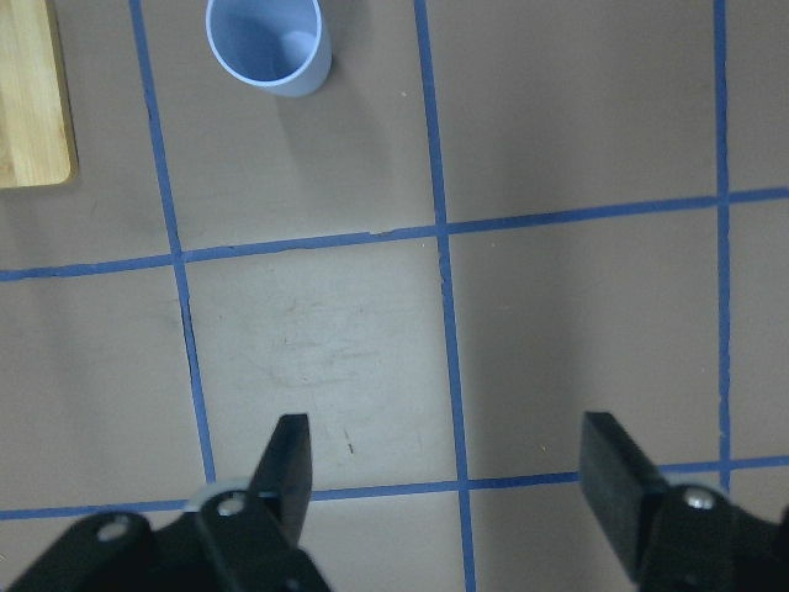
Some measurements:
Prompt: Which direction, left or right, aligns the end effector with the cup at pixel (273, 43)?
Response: Left

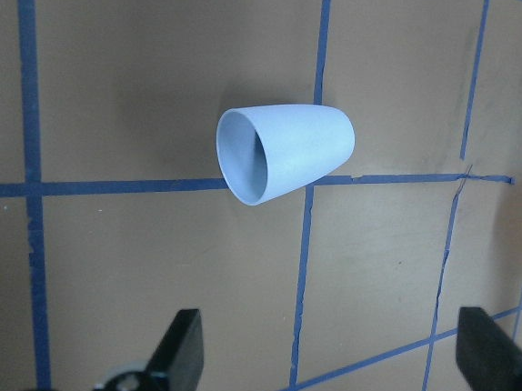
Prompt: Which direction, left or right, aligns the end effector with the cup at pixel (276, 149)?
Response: Left

